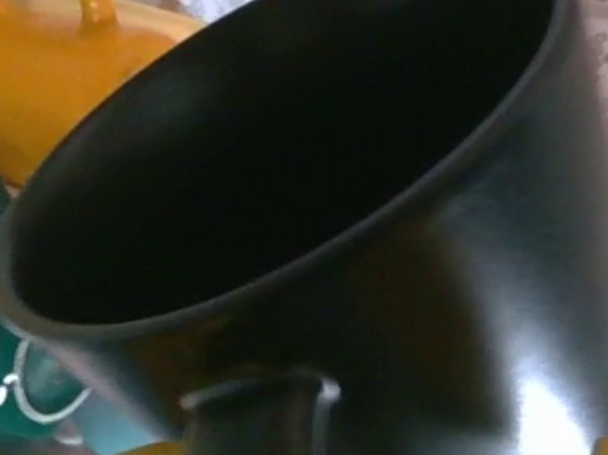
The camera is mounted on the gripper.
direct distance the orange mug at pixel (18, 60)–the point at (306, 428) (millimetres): 272
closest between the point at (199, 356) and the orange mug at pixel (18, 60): point at (199, 356)
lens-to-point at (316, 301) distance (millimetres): 75
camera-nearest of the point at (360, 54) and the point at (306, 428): point at (306, 428)
